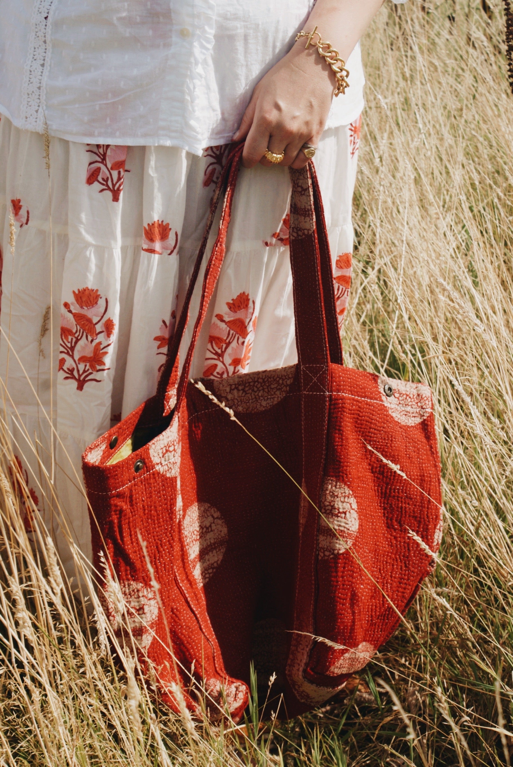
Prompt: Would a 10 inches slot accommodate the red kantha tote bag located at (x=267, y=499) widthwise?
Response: No

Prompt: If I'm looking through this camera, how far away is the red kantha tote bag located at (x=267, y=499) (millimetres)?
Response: 950 millimetres

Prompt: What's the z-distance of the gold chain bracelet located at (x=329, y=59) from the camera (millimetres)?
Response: 790 millimetres

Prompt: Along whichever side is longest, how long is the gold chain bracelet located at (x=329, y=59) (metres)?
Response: 0.070 metres

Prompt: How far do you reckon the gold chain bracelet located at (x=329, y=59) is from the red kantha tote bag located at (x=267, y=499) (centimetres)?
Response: 47.4 centimetres

